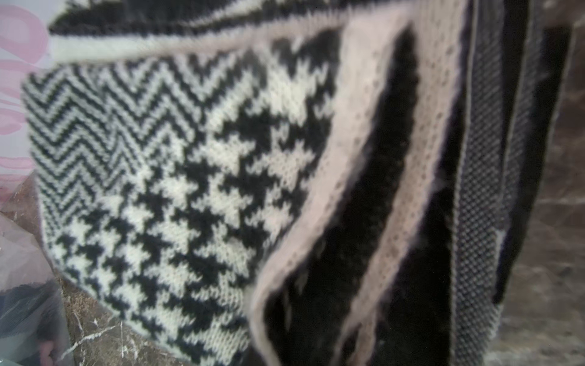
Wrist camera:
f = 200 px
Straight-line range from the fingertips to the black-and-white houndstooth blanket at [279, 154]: 6 centimetres.
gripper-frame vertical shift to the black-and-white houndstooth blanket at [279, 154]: 6 centimetres up.
